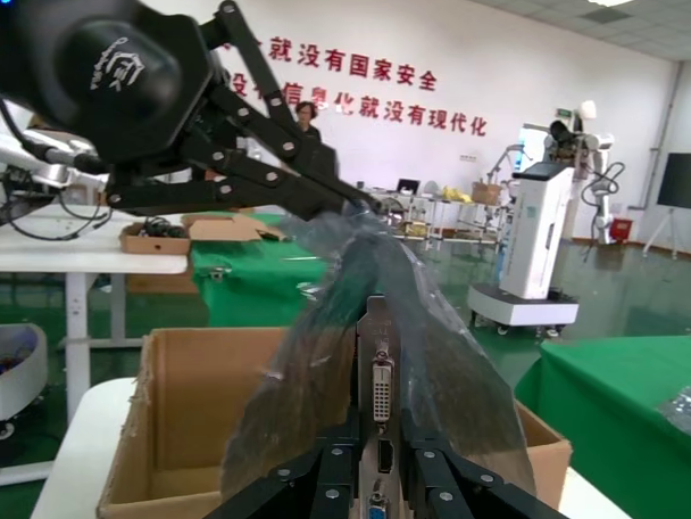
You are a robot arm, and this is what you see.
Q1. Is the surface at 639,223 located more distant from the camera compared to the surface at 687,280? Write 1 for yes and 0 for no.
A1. 1

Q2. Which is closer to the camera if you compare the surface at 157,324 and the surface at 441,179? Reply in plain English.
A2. The surface at 157,324 is closest.

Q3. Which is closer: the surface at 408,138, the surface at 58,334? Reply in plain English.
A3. The surface at 58,334, by the look of it.

